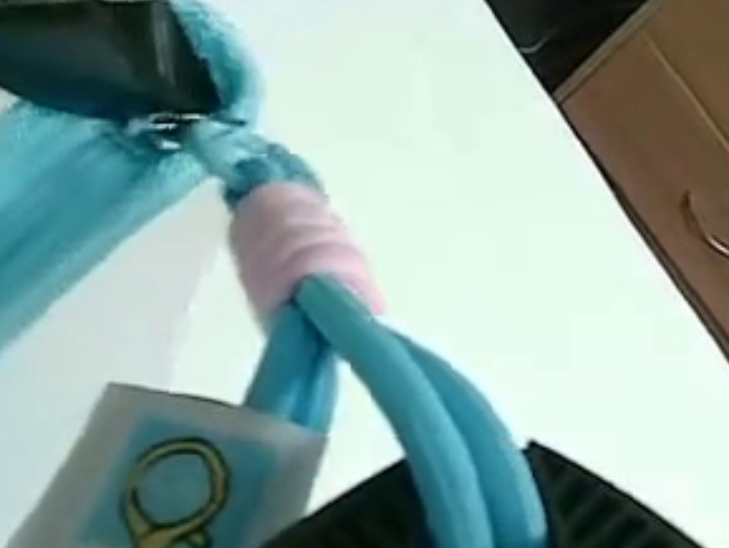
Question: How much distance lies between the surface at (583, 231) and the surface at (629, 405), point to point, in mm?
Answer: 85

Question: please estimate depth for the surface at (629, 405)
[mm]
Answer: 479

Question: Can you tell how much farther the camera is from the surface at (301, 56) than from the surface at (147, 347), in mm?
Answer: 81

